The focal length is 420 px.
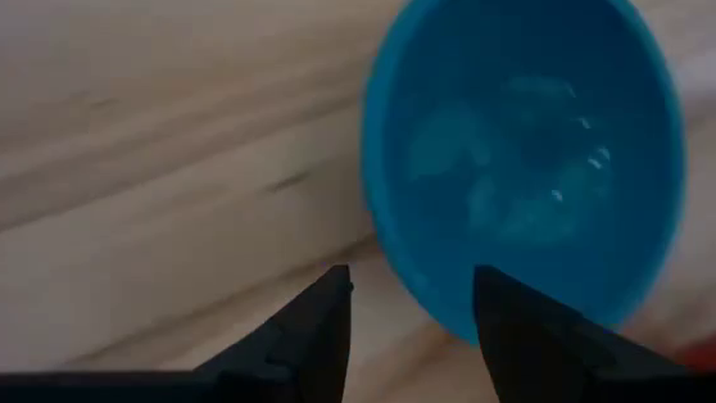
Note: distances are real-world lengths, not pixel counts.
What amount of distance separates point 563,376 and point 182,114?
6.60 inches

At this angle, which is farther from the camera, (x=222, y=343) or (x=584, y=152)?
(x=584, y=152)

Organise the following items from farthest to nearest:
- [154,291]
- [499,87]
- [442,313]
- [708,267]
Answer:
1. [708,267]
2. [499,87]
3. [154,291]
4. [442,313]

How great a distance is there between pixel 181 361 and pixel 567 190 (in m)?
0.20

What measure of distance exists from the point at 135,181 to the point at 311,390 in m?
0.14

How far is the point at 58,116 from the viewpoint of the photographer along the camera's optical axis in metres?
0.16

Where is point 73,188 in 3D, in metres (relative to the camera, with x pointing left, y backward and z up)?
(0.108, -0.163, 0.005)

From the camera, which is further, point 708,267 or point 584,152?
point 708,267

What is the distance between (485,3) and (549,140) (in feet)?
0.27

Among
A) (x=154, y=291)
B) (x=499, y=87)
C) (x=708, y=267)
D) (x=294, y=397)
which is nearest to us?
(x=294, y=397)

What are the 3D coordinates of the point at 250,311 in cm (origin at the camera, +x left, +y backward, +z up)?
(4.7, -18.6, -4.9)

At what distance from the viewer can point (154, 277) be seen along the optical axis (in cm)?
17.3

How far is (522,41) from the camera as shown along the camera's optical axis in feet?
0.63

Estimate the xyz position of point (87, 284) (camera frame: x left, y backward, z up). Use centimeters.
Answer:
(10.4, -16.5, -3.2)

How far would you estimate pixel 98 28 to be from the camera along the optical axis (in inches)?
6.56

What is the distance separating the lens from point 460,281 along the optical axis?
0.18 meters

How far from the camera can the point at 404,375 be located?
0.697 feet

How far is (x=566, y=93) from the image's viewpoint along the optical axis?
0.672 feet

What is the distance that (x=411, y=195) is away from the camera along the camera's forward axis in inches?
7.84

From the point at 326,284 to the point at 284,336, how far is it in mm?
24

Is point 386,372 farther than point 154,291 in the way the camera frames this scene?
Yes

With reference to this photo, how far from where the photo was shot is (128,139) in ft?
0.56

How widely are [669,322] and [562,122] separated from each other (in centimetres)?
19.5
